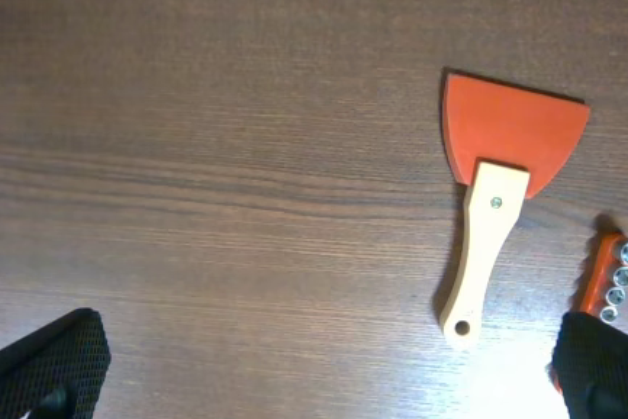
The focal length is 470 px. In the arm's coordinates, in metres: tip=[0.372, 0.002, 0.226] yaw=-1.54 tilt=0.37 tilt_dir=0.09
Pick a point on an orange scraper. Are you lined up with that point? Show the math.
Orange scraper: pixel (512, 126)
Spot straight below the gripper: (336, 192)
Gap right in the image ≈ 0.118 m
Gap up in the image ≈ 0.046 m
Image right, in the arm's axes = (cos(yaw), sin(yaw)) = (cos(-1.54), sin(-1.54)) = (0.031, -1.000)
Image up, in the arm's axes = (-sin(yaw), cos(yaw)) = (1.000, 0.031)
Move = gap right * image right + gap up * image up = 0.118 * (0.031, -1.000) + 0.046 * (1.000, 0.031) = (0.050, -0.117) m
Target = tip + move = (0.372, 0.002) + (0.050, -0.117) = (0.422, -0.115) m
Distance to move = sqrt(0.050^2 + (-0.117)^2) = 0.127 m
Lined up (within 0.02 m)? 0.127 >= 0.02, so no
